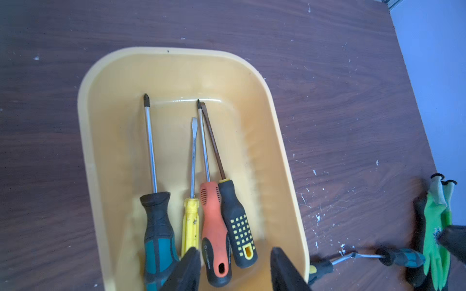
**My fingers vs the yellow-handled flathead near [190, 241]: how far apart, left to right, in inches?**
The arm's lateral step to align the jaws with the yellow-handled flathead near [190, 241] is 2 in to the left.

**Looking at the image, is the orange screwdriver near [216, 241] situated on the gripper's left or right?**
The orange screwdriver near [216, 241] is positioned to the gripper's left.

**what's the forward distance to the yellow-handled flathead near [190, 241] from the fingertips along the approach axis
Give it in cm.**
Depth-wise, along the approach, the yellow-handled flathead near [190, 241] lies in front of the fingers by 5 cm.

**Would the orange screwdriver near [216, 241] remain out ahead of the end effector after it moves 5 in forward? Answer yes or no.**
No

